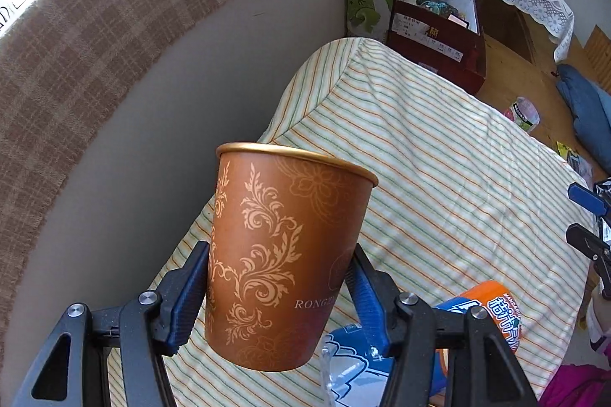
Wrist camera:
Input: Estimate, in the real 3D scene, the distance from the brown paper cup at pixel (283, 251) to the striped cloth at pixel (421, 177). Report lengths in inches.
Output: About 6in.
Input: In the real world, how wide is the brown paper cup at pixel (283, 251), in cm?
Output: About 5cm.
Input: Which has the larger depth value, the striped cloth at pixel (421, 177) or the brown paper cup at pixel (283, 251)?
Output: The striped cloth.
